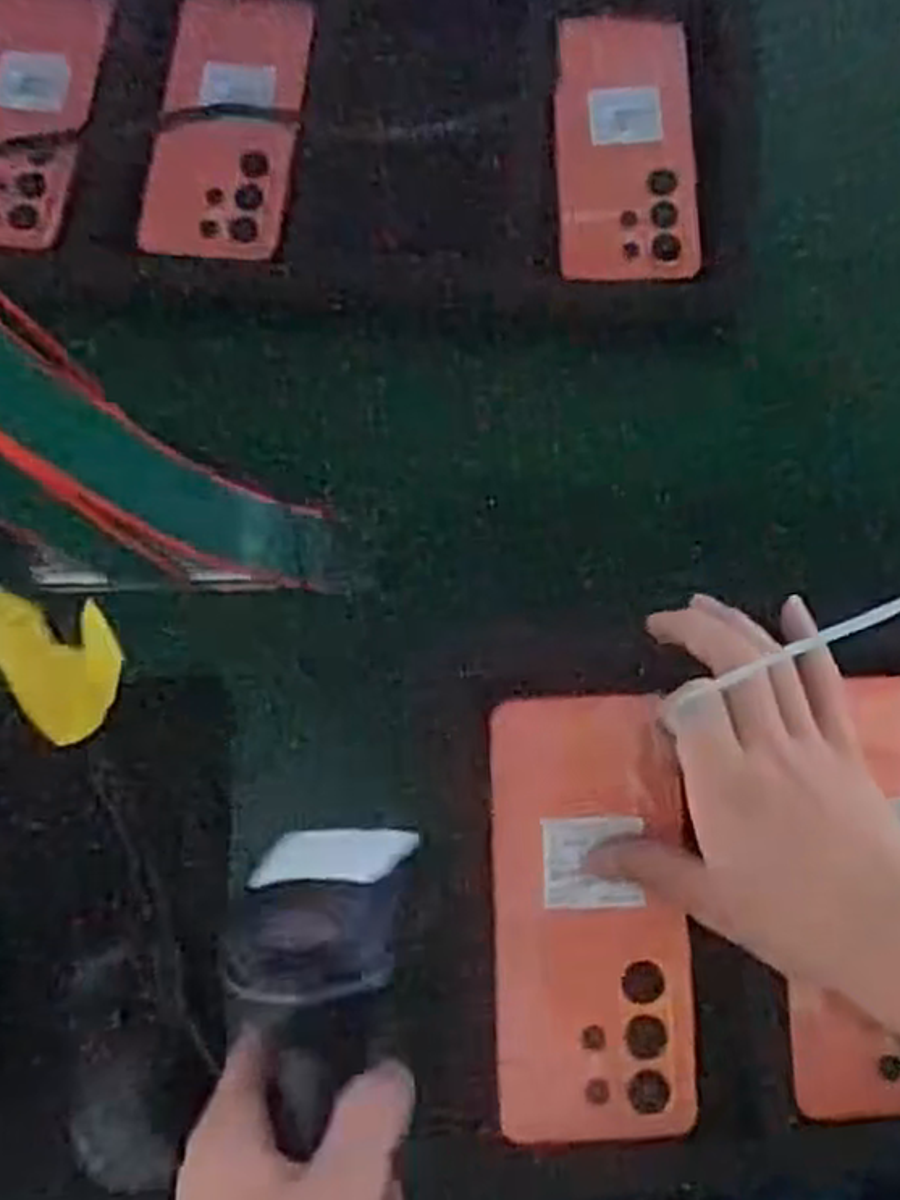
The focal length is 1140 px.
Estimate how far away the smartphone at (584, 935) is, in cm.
45.5
